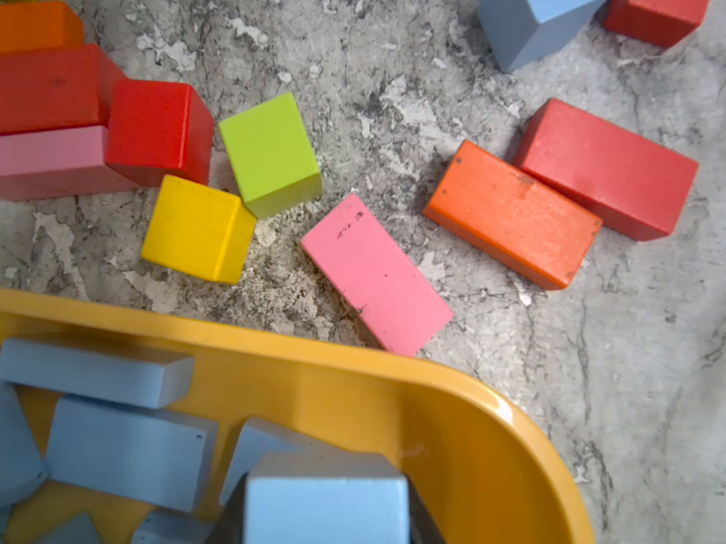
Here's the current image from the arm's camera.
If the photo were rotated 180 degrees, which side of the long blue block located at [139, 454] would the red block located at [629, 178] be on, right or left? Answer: Left
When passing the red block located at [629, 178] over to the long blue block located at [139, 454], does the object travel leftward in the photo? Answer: Yes
